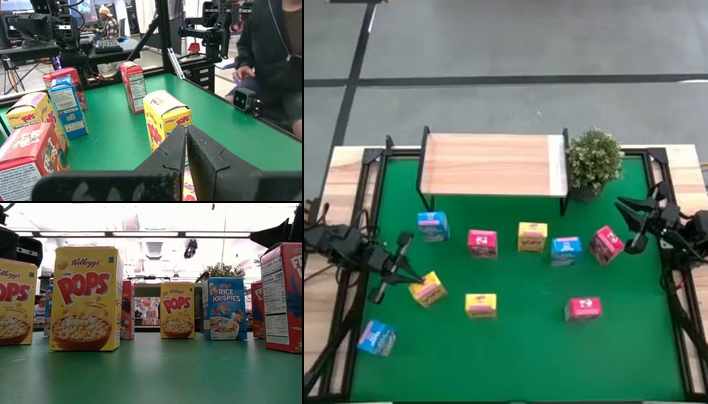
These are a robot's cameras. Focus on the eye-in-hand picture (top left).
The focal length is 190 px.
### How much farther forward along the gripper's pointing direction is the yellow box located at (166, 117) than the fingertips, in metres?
Approximately 0.100 m

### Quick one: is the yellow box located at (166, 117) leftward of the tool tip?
Yes

